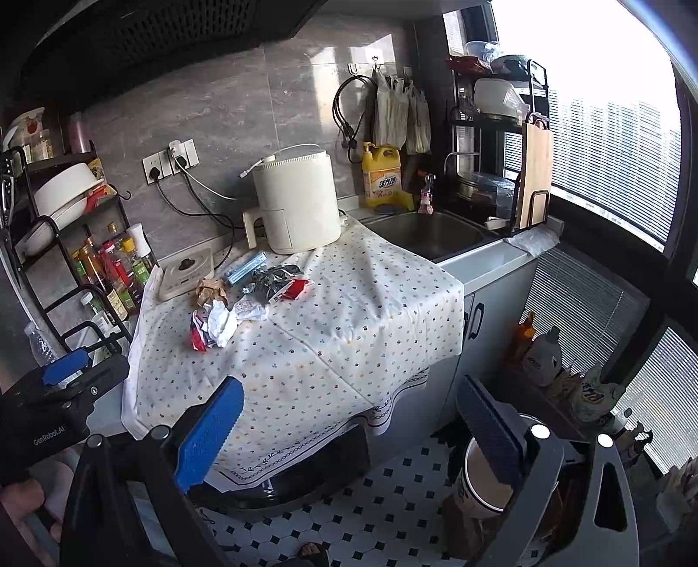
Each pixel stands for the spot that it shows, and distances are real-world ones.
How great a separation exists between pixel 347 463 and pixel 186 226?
0.965 m

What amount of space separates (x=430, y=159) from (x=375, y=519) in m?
1.459

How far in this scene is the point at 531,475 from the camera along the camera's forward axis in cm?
4.4

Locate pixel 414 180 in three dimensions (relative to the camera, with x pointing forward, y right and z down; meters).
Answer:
(0.974, 0.254, -0.401)

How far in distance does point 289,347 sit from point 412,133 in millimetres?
839

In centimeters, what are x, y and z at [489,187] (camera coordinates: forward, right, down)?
(71.5, 43.4, -30.2)

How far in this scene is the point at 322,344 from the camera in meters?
0.431

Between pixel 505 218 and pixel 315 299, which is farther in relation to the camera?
pixel 505 218

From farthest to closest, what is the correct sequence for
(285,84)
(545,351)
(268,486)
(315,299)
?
(545,351) > (285,84) > (268,486) > (315,299)

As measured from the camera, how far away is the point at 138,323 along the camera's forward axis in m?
0.487

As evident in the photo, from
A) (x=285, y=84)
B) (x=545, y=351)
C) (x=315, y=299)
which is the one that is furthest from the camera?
(x=545, y=351)

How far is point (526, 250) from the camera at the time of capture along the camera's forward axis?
2.018 feet

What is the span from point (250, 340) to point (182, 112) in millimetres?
705

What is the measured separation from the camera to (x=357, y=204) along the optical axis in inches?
38.39

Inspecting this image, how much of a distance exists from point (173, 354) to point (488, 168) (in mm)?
1164

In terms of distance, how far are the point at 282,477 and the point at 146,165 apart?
102.2 centimetres

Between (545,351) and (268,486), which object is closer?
(268,486)

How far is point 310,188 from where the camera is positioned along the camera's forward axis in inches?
24.68

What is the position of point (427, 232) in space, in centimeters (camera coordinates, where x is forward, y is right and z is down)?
(91.3, 27.7, -18.4)

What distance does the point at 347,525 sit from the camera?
0.773 meters

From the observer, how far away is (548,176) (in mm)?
599

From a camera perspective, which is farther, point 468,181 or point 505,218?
point 468,181

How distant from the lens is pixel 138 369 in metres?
0.408
